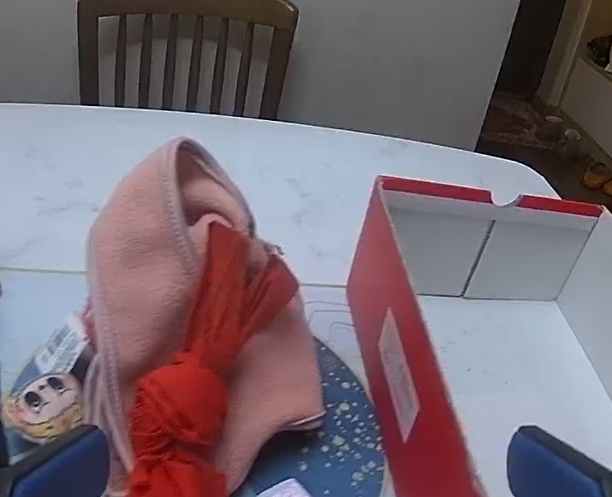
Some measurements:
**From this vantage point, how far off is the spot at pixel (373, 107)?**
~1.463 meters.

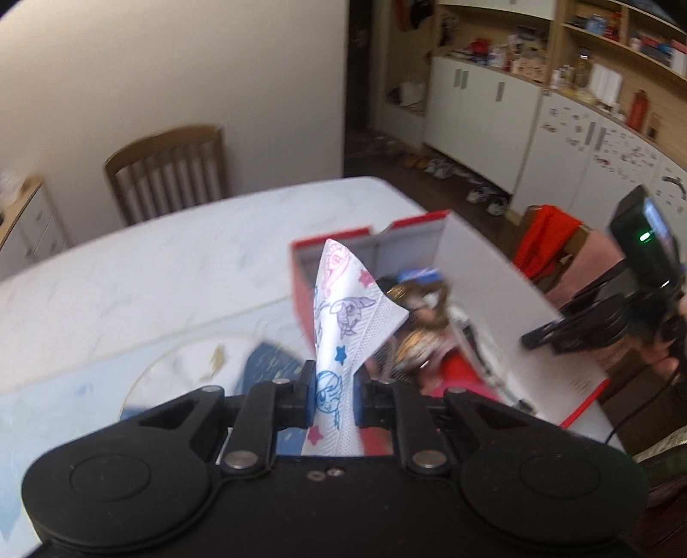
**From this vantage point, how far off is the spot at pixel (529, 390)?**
~0.305 meters.

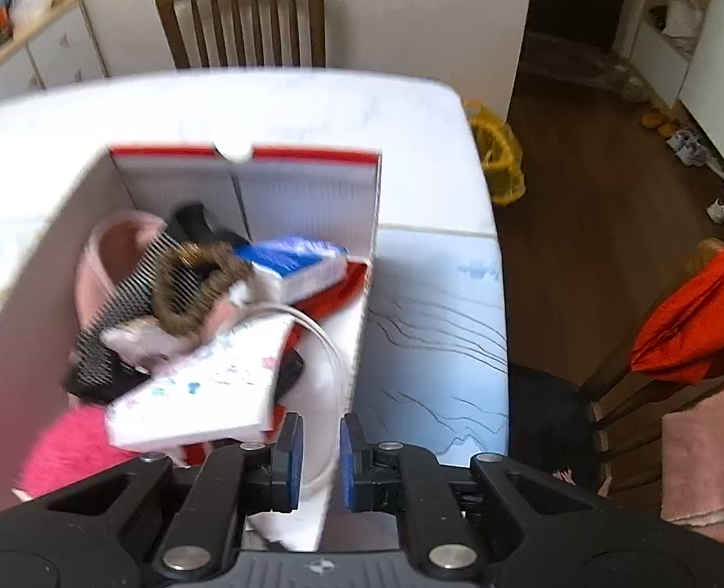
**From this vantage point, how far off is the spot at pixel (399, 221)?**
~0.393 meters.

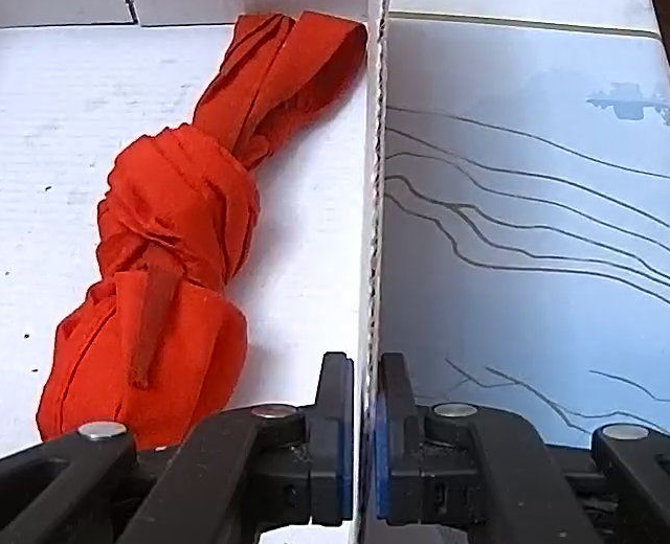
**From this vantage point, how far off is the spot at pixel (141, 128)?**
~0.290 meters.

